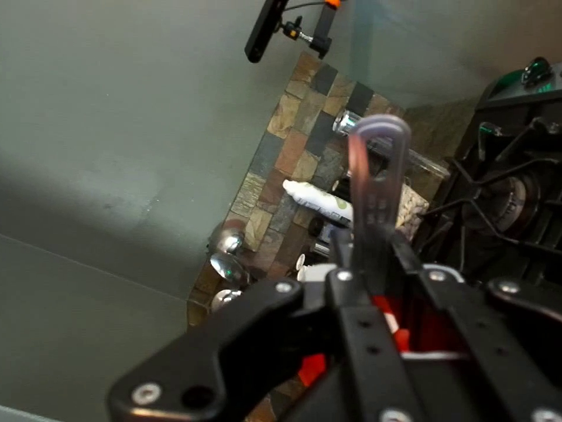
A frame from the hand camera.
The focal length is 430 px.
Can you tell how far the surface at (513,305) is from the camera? 11.2 cm.
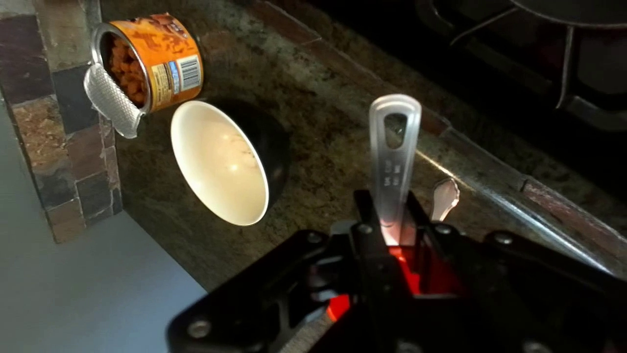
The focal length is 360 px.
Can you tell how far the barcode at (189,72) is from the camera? 34.0 cm.
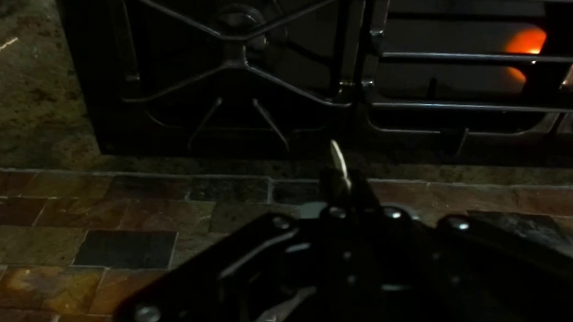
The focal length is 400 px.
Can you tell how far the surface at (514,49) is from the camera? 38.3 cm.
